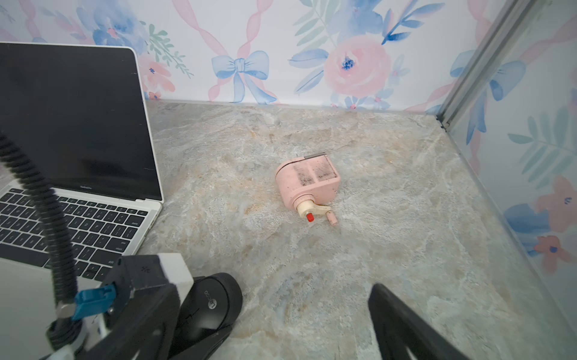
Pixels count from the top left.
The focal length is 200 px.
Of the pink pencil sharpener near (x=307, y=183) and the black oval mouse near (x=215, y=298), the one sitting further away is the pink pencil sharpener.
The spot at pixel (x=221, y=278) is at a depth of ten inches.
Measured in 3D, the distance from the black oval mouse near (x=215, y=298) to the pink pencil sharpener near (x=307, y=183) is seven inches.
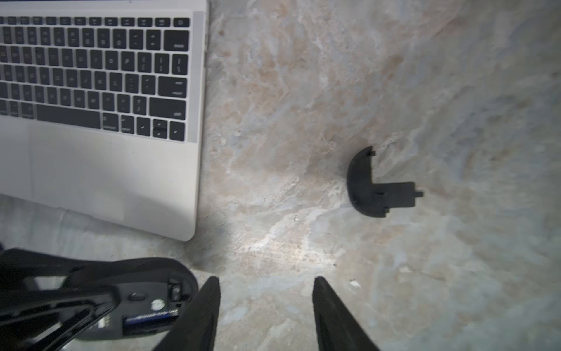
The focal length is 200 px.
Of the spot at pixel (x=93, y=54) and the spot at pixel (x=451, y=171), the one sitting further away is the spot at pixel (x=93, y=54).
The curved black mouse cover near (x=373, y=185) is at a depth of seven inches.
Measured in 3D, the distance from the curved black mouse cover near (x=373, y=185) to the spot at pixel (x=106, y=135) is eleven inches.
